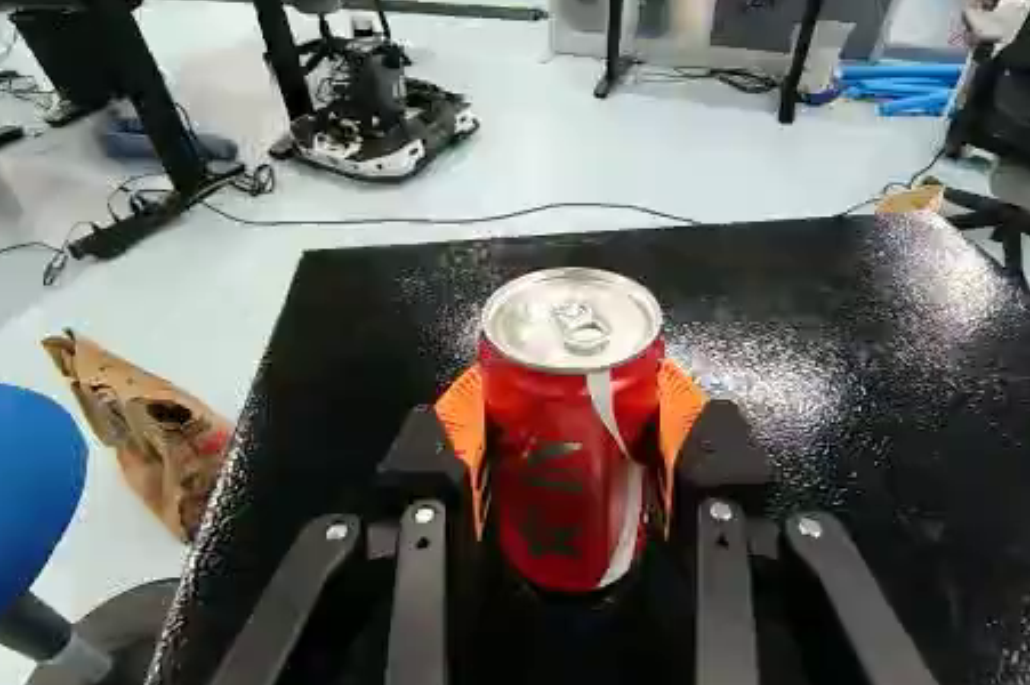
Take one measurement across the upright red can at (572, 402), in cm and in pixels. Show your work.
Physical span ≈ 11.2 cm
Edges: (572, 268), (572, 590)
Apparent span = 590 - 268 = 322 px
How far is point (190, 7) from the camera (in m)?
3.712
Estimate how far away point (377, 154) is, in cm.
191.7
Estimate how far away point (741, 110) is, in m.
2.560
